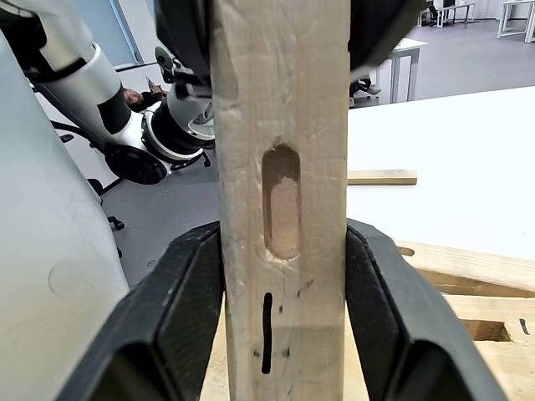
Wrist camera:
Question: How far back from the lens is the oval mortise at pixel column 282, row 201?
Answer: Approximately 8.0 centimetres.

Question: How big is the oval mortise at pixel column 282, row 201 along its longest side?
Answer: 3.6 centimetres, roughly.

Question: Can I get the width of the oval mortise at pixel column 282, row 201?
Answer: About 1.2 centimetres.

